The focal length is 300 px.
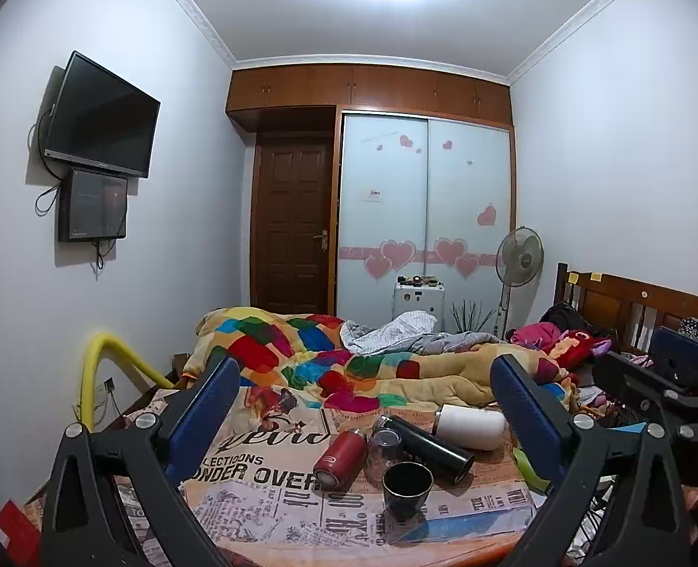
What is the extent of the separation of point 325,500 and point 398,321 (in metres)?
0.98

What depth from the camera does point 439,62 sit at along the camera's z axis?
6.533ft

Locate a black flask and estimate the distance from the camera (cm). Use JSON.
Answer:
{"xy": [426, 446], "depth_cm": 45.5}

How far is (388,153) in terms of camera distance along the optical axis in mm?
2225

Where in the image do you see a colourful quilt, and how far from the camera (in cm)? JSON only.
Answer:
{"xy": [316, 353], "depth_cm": 116.1}

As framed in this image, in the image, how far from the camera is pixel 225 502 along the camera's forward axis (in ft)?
1.20

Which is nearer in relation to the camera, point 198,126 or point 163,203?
point 163,203

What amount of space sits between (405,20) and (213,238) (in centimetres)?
225.7

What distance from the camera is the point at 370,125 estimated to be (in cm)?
219.6

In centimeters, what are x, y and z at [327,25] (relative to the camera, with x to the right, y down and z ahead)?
(-18.7, -184.6, 157.1)

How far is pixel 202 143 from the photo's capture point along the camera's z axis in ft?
6.26

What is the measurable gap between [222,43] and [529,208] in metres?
2.80

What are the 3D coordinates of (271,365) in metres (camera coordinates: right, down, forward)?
(-0.252, 0.264, 0.924)

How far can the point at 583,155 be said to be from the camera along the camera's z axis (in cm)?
125.3

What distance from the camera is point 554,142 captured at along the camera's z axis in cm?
154.3

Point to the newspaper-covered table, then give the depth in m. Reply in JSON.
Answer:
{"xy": [247, 509], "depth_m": 0.356}

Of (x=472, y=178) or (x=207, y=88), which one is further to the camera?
(x=472, y=178)

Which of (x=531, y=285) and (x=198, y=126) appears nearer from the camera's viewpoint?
(x=198, y=126)

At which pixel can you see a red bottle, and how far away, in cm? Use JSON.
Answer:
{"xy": [340, 458], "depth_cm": 43.3}

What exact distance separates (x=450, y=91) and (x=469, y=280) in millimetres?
1639

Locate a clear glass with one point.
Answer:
[384,448]

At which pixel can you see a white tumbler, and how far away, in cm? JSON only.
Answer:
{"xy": [470, 427], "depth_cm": 47.8}

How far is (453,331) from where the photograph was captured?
2.36m
